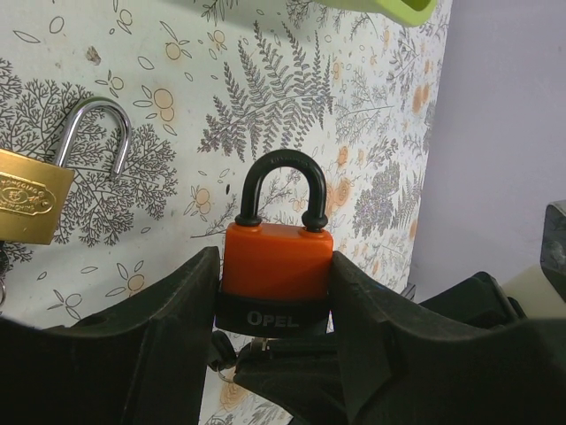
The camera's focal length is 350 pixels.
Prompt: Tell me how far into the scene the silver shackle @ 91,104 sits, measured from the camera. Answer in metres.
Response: Somewhere near 0.140 meters.

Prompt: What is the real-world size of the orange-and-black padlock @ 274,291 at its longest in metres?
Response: 0.071 meters.

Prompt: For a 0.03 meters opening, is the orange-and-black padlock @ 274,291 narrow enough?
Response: No

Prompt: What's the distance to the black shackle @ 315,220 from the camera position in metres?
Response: 0.132 meters from the camera.

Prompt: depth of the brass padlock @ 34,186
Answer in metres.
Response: The camera is 0.125 meters from the brass padlock @ 34,186.

